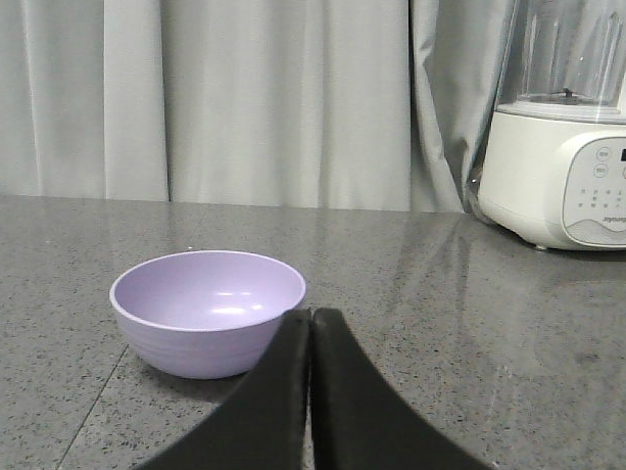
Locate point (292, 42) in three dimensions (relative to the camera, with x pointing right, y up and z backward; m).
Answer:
(-0.030, 0.285, -0.747)

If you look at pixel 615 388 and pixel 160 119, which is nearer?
pixel 615 388

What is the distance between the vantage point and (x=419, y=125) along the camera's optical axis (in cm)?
78.1

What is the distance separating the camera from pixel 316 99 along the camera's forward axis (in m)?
0.768

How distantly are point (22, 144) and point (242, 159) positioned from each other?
327 millimetres

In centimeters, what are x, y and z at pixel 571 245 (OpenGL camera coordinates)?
(31.7, -1.3, -63.1)

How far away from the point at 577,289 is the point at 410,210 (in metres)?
0.312

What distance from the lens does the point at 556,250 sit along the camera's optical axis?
0.660 meters

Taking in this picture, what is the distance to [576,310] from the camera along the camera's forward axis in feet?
1.630

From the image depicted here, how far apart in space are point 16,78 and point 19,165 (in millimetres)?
128

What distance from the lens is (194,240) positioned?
62.8 cm

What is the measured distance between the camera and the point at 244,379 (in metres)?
0.087

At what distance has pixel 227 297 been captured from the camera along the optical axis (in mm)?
414

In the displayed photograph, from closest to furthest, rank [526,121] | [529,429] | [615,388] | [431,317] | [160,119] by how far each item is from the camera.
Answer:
[529,429] < [615,388] < [431,317] < [526,121] < [160,119]

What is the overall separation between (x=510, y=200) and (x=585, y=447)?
1.339 feet

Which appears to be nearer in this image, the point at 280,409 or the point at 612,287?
the point at 280,409

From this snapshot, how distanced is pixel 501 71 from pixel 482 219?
220 mm

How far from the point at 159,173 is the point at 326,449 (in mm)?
740

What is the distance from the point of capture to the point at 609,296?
53.1 centimetres

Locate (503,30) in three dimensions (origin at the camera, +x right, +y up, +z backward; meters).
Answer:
(0.276, 0.297, -0.735)

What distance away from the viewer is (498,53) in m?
0.747

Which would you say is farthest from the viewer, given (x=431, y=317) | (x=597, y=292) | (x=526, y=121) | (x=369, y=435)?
(x=526, y=121)

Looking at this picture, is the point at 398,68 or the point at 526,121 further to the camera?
the point at 398,68
